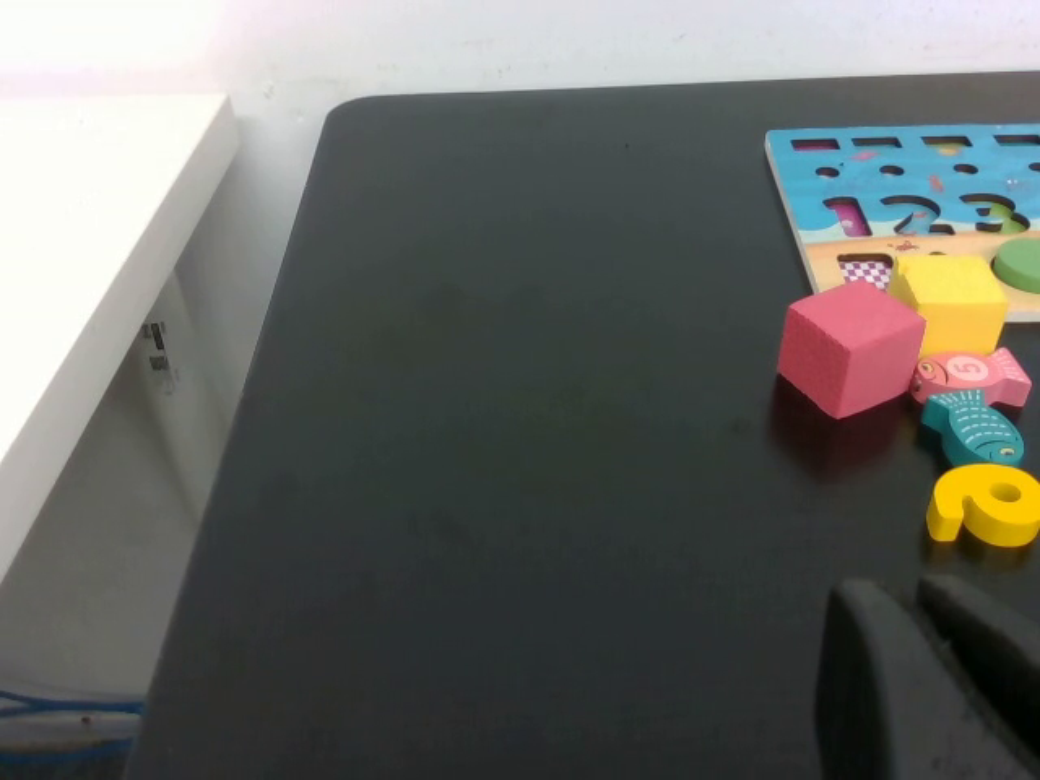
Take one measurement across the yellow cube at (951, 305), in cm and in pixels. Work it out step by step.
Physical size ≈ 3.7 cm
Edges: (910, 305), (1006, 305)
Size in the image = 1006 - 910 = 96 px
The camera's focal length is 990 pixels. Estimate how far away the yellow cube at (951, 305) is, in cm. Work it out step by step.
Distance = focal length · physical size / size in the image = 990 · 3.7 / 96 = 38.2 cm
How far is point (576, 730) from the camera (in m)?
0.286
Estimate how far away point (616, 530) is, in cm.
34.8
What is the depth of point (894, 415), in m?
0.394
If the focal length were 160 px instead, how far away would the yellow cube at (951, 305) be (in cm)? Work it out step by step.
Distance = focal length · physical size / size in the image = 160 · 3.7 / 96 = 6.2 cm
